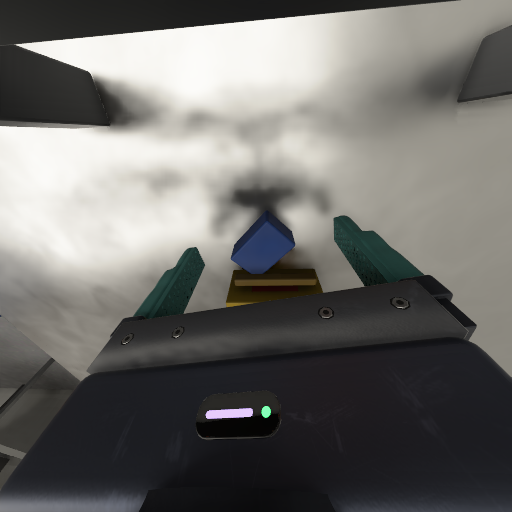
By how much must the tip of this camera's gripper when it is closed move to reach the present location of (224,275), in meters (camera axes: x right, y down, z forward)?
(-0.042, 0.033, 0.061)

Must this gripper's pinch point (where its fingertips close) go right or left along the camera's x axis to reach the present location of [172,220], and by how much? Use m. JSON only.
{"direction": "left", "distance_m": 0.086}

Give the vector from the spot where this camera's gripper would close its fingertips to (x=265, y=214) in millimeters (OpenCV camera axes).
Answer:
(2, -25, 7)

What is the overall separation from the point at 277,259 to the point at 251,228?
3.7 centimetres

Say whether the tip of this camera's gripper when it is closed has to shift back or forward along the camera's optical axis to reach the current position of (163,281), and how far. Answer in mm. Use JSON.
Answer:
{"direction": "back", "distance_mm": 32}

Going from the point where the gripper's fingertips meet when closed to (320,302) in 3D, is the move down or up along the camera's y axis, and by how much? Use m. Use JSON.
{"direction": "down", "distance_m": 0.026}

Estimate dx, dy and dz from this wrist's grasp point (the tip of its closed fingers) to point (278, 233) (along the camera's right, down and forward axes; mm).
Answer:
(12, -8, -2)

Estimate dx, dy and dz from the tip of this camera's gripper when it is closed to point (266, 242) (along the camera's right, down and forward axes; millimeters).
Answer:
(3, -1, 3)

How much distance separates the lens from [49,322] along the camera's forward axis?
27.7cm

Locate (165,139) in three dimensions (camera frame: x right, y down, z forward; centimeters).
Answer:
(-6.9, -8.9, 14.2)

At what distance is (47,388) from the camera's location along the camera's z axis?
104.88 inches

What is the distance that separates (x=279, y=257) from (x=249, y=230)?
1.47 inches

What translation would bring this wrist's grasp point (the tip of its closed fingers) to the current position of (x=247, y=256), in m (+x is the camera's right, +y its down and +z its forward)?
(-0.014, 0.011, 0.012)

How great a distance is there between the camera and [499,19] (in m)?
0.10

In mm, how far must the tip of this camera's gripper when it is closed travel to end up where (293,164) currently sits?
67

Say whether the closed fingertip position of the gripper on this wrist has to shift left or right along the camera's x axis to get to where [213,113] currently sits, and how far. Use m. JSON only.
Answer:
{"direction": "left", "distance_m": 0.036}

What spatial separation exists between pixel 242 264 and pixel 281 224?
51mm

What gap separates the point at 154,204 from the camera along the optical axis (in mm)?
170

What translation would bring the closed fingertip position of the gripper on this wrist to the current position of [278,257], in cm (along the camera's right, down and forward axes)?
(1.4, 1.2, 1.1)

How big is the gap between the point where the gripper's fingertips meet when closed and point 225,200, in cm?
5.3
